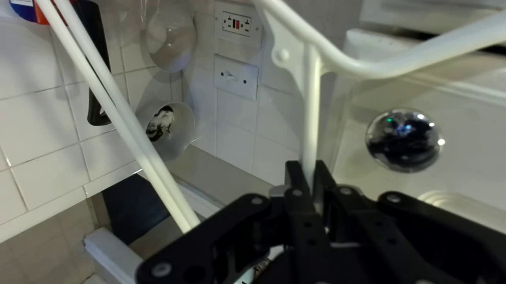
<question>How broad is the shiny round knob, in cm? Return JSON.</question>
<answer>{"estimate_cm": 3.1}</answer>
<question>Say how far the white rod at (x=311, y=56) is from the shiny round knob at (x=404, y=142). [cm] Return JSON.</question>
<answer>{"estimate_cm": 5.9}</answer>
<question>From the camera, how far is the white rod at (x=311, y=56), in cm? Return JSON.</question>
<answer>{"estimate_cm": 14.2}</answer>
